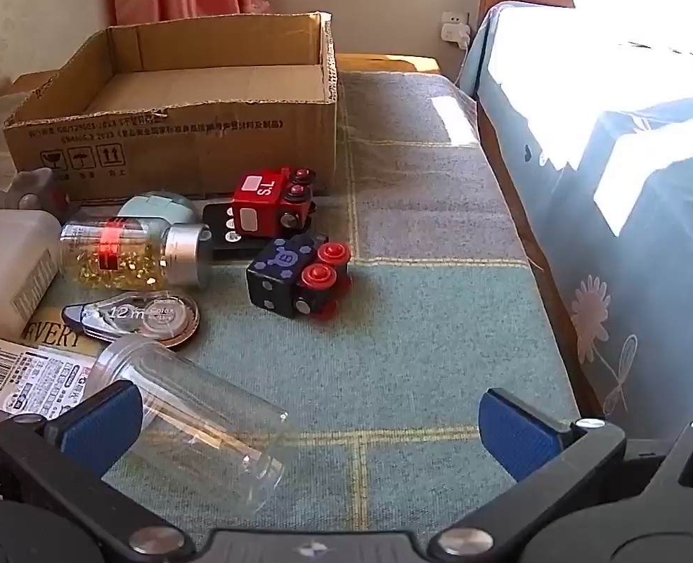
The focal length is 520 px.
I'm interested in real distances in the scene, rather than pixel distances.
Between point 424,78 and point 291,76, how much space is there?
152 millimetres

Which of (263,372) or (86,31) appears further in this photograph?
(86,31)

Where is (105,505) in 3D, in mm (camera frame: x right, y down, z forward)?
(-32, 31, 61)

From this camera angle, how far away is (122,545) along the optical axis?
2.10 inches

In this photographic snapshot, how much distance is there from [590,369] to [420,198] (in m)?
0.560

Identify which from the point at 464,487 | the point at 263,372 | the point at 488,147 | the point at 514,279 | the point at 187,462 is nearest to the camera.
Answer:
the point at 187,462

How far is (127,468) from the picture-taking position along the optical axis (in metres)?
0.230

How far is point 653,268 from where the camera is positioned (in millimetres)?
639

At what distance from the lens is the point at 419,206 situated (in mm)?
388

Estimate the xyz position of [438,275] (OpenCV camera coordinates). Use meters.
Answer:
(0.060, -0.004, 0.339)

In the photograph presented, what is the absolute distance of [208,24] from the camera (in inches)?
19.90

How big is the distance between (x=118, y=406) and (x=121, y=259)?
19.6 centimetres

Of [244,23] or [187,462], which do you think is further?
[244,23]

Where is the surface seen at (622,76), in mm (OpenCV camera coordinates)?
(584, -420, 926)

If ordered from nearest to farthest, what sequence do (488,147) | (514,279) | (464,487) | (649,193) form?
1. (464,487)
2. (514,279)
3. (649,193)
4. (488,147)

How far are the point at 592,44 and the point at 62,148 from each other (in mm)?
1154

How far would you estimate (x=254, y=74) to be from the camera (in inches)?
20.66

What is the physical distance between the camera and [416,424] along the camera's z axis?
260mm

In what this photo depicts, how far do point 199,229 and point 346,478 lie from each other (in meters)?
0.162

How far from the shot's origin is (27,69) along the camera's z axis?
2.039ft

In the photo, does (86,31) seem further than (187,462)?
Yes

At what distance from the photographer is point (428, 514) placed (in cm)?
22.3

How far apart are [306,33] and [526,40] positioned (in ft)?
2.597
